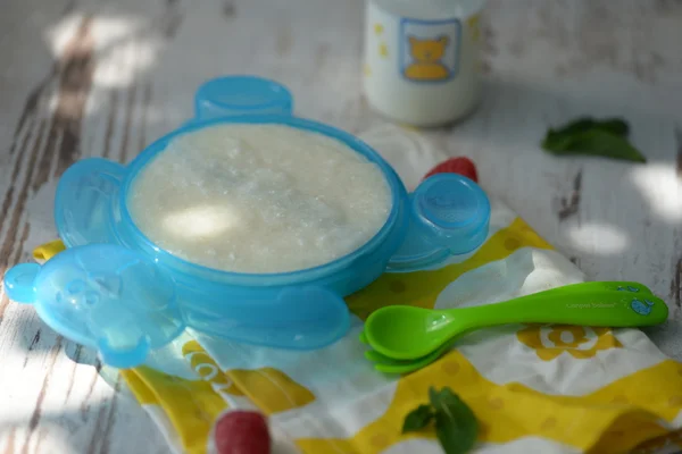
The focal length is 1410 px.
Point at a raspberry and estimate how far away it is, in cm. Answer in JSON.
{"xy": [456, 168], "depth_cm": 69.6}
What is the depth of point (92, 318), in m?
0.590
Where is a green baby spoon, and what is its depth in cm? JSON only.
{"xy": [521, 310], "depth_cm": 61.7}
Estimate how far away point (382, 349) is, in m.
0.605
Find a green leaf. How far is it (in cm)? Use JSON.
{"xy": [598, 146], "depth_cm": 76.6}
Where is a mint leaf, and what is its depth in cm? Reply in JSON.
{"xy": [592, 140], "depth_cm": 76.7}
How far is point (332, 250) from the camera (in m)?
0.619
